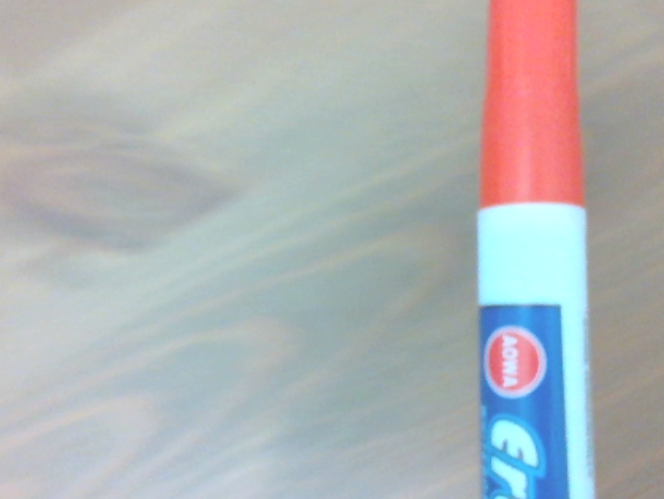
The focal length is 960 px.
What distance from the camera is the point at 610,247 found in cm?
20.4

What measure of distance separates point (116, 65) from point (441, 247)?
8.2 centimetres

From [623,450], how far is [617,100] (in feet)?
0.24

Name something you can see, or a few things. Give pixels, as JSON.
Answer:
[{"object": "marker", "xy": [531, 328]}]

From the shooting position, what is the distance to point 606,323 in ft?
0.67

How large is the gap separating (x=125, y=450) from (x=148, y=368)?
20 millimetres

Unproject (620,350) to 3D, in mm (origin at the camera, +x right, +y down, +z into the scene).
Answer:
(60, 21, 204)

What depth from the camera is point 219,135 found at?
21.0 cm

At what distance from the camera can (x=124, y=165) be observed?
0.697 feet

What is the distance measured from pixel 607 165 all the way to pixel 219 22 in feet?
0.29

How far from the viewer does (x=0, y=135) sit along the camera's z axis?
217 mm

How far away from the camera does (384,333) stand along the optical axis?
209 mm

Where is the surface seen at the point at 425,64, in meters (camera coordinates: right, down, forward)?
(0.020, -0.040, 0.206)

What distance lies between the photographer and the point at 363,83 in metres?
0.21

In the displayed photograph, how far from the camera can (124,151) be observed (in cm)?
21.2
